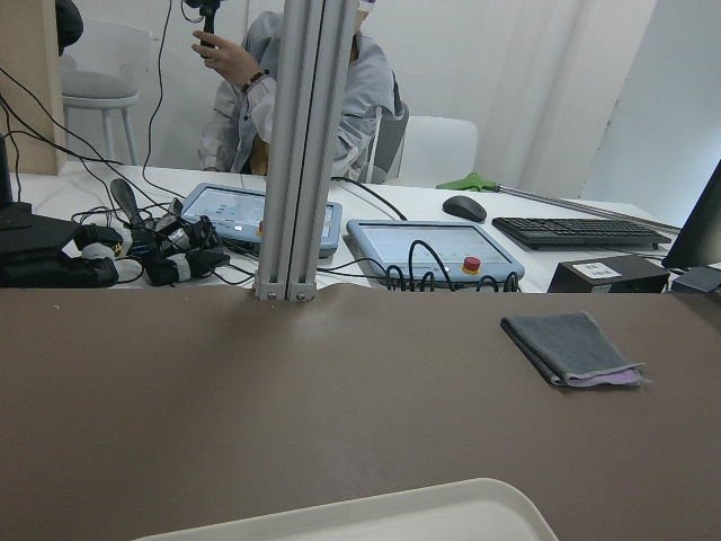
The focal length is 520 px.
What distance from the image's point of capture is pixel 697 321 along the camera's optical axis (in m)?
0.746

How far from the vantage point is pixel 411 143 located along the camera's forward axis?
6.604 ft

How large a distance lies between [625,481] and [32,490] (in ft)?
1.510

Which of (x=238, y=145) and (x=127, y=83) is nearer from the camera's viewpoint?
(x=238, y=145)

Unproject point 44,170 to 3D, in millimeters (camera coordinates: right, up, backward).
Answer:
(-636, 207, -1051)

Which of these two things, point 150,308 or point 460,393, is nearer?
point 460,393

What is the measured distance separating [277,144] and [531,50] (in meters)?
2.146

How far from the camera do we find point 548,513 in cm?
40.7

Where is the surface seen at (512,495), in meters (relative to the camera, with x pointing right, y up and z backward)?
(0.116, -0.171, -0.404)

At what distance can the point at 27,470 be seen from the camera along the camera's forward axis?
0.360m

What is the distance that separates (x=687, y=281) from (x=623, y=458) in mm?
530

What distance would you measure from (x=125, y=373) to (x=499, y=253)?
2.423 feet

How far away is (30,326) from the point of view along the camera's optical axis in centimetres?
49.1

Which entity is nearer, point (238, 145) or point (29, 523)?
point (29, 523)

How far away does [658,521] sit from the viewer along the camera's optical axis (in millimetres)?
418

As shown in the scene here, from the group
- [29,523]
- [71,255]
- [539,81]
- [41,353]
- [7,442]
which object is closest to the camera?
[29,523]

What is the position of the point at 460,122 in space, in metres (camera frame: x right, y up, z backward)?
(0.400, 0.612, -2.118)

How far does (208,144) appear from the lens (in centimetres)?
146.8

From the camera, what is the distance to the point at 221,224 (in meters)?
0.912

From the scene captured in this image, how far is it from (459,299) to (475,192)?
834 millimetres

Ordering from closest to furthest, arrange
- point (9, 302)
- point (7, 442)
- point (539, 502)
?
point (7, 442), point (539, 502), point (9, 302)

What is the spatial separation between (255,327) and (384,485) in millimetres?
223

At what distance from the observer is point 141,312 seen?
0.539 m
